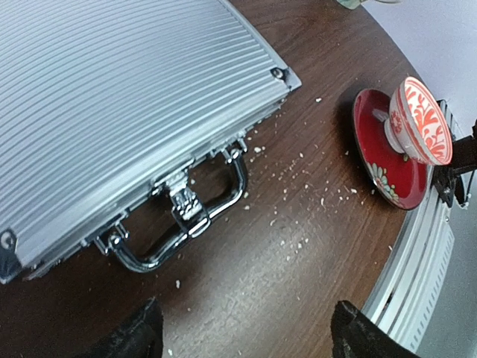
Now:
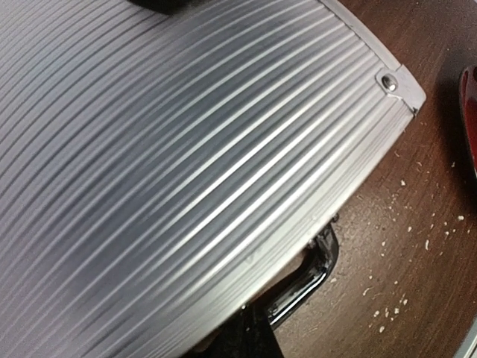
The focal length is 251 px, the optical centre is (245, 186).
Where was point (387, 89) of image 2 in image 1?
[275, 76]
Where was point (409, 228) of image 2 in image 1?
[306, 186]
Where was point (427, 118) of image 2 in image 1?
[326, 118]
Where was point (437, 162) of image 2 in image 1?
[331, 148]
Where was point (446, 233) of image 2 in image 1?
[340, 198]
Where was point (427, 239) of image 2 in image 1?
[322, 198]
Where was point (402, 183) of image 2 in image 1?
[301, 155]
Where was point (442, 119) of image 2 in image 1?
[339, 122]
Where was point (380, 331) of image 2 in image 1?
[287, 259]
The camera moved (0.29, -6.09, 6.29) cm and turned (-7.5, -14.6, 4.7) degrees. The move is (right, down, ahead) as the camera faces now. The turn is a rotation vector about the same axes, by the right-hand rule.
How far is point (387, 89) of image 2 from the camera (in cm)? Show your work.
In image 1: (275, 76)
Lens distortion: too large to triangulate
Depth: about 6.8 cm
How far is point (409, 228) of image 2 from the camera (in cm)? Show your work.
In image 1: (306, 186)
Lens distortion: too large to triangulate
Depth: about 13.3 cm
